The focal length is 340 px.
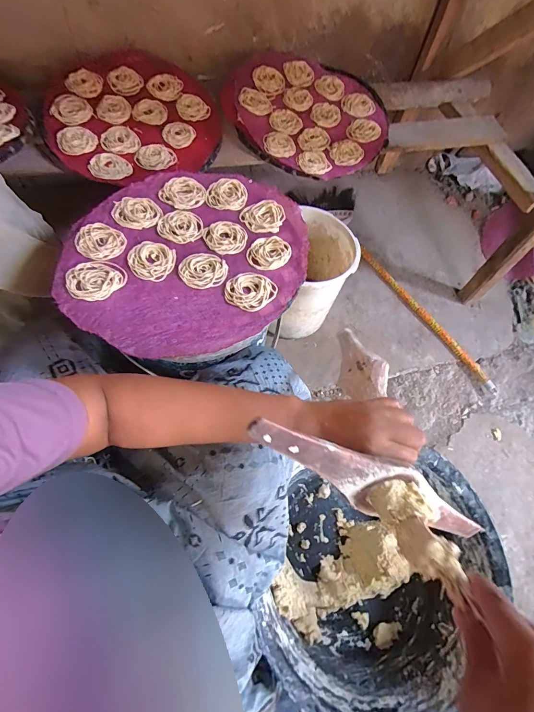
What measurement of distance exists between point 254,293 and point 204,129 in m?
0.50

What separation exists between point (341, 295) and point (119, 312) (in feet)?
2.25

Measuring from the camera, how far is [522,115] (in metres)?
1.30

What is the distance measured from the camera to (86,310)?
0.45 m

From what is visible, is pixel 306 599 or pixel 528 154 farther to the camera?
pixel 528 154

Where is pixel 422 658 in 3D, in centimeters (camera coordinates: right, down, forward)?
(25.8, 49.8, 57.3)

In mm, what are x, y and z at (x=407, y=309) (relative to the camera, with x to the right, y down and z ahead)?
(412, -137, 1000)

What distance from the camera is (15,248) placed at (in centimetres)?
55.6

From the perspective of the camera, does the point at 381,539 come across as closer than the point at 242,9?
Yes

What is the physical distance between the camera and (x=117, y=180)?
669mm

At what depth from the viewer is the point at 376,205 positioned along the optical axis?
4.135 feet

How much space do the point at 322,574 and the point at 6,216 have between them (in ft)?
2.81

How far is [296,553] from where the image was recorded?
2.239 feet

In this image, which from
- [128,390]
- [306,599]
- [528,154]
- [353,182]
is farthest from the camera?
[528,154]

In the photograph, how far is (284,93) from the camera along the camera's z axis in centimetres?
80.1

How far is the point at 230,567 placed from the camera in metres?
0.42

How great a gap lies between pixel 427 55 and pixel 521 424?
3.562 feet

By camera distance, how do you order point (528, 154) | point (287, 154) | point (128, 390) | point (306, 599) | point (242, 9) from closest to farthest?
point (128, 390), point (306, 599), point (287, 154), point (242, 9), point (528, 154)

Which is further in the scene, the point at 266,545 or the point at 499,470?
the point at 499,470

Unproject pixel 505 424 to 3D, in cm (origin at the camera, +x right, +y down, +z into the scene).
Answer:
(60.7, 17.3, 87.0)

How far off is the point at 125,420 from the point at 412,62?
4.391 feet

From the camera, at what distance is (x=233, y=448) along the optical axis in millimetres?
464

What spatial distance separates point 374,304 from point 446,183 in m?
0.71
